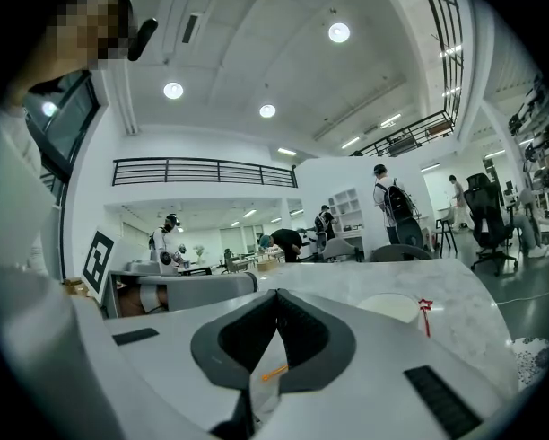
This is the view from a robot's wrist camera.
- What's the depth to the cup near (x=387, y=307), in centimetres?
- about 12.1 centimetres
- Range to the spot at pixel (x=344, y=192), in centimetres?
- about 355.4 centimetres
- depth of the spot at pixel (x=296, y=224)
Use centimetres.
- about 552.7 centimetres
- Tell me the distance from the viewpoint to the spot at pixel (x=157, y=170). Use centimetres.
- about 290.8 centimetres
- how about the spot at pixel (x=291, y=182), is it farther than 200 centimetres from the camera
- yep
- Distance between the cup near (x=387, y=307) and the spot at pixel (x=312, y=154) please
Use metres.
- about 6.725 metres
